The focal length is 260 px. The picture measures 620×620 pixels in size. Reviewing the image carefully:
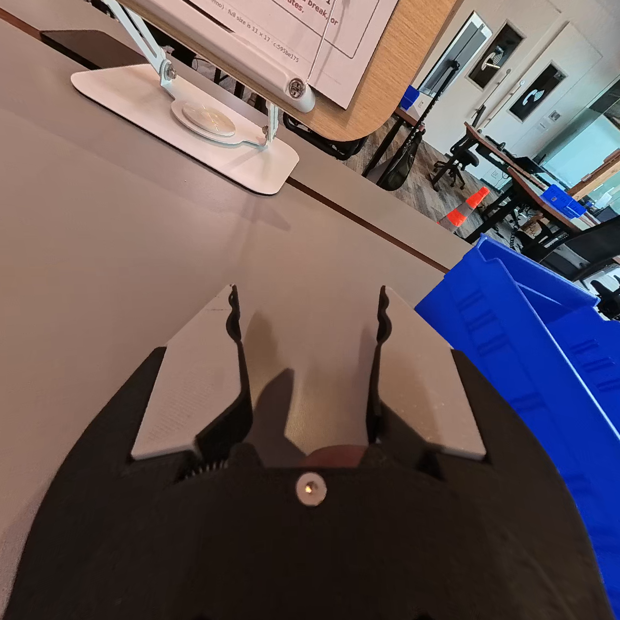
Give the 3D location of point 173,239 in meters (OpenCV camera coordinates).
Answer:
(-0.108, -0.056, 0.207)

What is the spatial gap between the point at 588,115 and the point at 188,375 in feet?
26.263

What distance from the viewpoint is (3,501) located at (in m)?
0.099

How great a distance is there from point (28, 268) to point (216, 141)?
0.246 meters

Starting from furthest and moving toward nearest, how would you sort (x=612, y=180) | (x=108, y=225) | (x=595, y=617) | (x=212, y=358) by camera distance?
1. (x=612, y=180)
2. (x=108, y=225)
3. (x=212, y=358)
4. (x=595, y=617)

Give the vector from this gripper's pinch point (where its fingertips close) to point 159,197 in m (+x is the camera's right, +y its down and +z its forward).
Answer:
(-0.130, -0.083, 0.072)

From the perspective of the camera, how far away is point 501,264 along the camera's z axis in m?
0.211

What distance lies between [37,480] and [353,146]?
1909 mm

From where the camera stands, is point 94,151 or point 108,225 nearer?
point 108,225

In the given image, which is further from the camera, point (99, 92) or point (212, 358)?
point (99, 92)

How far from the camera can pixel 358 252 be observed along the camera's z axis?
325 millimetres

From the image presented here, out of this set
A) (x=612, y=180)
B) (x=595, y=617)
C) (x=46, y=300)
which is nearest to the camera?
(x=595, y=617)

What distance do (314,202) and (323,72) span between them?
0.498 feet

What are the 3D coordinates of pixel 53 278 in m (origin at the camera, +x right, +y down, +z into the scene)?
(-0.149, -0.018, 0.151)

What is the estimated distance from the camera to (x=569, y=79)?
15.569ft

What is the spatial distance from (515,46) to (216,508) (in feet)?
24.453

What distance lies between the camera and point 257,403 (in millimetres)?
163

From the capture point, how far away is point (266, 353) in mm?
186

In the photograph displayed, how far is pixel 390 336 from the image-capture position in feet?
0.310

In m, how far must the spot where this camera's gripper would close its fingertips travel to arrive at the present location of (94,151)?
0.229

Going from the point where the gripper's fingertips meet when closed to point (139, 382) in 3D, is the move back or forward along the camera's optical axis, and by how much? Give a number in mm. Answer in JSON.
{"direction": "back", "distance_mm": 77}

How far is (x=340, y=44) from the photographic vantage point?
193 millimetres

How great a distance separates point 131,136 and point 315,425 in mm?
314

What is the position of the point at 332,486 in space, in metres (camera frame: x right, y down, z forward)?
(0.004, 0.034, 0.050)

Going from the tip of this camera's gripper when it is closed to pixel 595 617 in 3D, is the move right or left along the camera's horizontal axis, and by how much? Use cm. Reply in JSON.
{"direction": "right", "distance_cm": 4.3}

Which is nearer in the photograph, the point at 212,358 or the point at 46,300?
the point at 212,358

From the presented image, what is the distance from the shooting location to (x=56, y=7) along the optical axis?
325 mm
